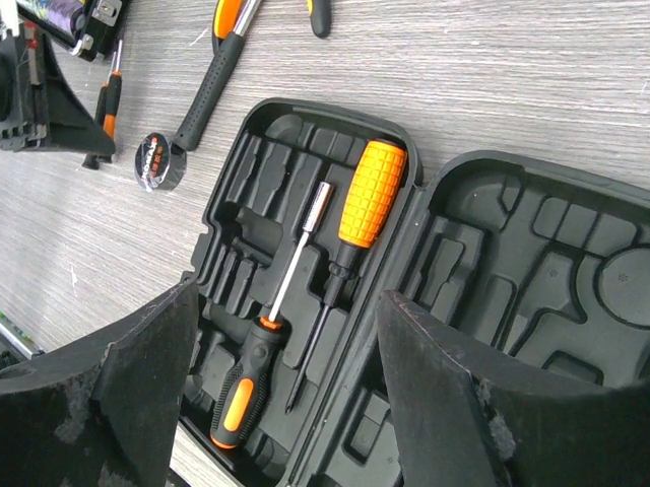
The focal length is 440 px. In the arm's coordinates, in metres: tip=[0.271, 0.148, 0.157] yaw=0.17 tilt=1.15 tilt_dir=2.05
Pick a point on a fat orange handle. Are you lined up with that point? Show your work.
Fat orange handle: at (377, 177)
Going straight down, the gripper lands at: (425, 305)
Offset right in the image ≈ -0.012 m
Offset up in the image ≈ 0.073 m
Image right, in the arm's axes = (cos(yaw), sin(yaw)) = (cos(0.17), sin(0.17)) = (0.986, 0.169)
Image up, in the arm's axes = (-sin(yaw), cos(yaw)) = (-0.169, 0.986)
Move = offset right * image right + offset up * image up = -0.012 * (0.986, 0.169) + 0.073 * (-0.169, 0.986) = (-0.024, 0.070) m
Goal = tip + move = (0.271, 0.148) + (-0.024, 0.070) = (0.247, 0.218) m
Length of the move = sqrt((-0.024)^2 + 0.070^2) = 0.074 m
Lined up (within 0.02 m)? 0.074 >= 0.02, so no
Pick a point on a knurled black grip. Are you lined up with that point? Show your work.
Knurled black grip: at (224, 60)
Going straight down, the gripper lands at: (425, 305)
Offset right in the image ≈ -0.153 m
Offset up in the image ≈ 0.207 m
Image right, in the arm's axes = (cos(yaw), sin(yaw)) = (cos(0.17), sin(0.17)) = (0.986, 0.169)
Image up, in the arm's axes = (-sin(yaw), cos(yaw)) = (-0.169, 0.986)
Move = offset right * image right + offset up * image up = -0.153 * (0.986, 0.169) + 0.207 * (-0.169, 0.986) = (-0.186, 0.178) m
Goal = tip + move = (0.271, 0.148) + (-0.186, 0.178) = (0.085, 0.326) m
Length of the move = sqrt((-0.186)^2 + 0.178^2) = 0.257 m
Lined up (within 0.02 m)? 0.257 >= 0.02, so no
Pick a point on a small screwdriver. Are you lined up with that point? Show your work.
Small screwdriver: at (243, 396)
Going straight down, the gripper lands at: (425, 305)
Offset right in the image ≈ -0.116 m
Offset up in the image ≈ -0.059 m
Image right, in the arm's axes = (cos(yaw), sin(yaw)) = (cos(0.17), sin(0.17)) = (0.986, 0.169)
Image up, in the arm's axes = (-sin(yaw), cos(yaw)) = (-0.169, 0.986)
Move = offset right * image right + offset up * image up = -0.116 * (0.986, 0.169) + (-0.059) * (-0.169, 0.986) = (-0.104, -0.078) m
Goal = tip + move = (0.271, 0.148) + (-0.104, -0.078) = (0.167, 0.070) m
Length of the move = sqrt((-0.104)^2 + (-0.078)^2) = 0.130 m
Lined up (within 0.02 m)? 0.130 >= 0.02, so no
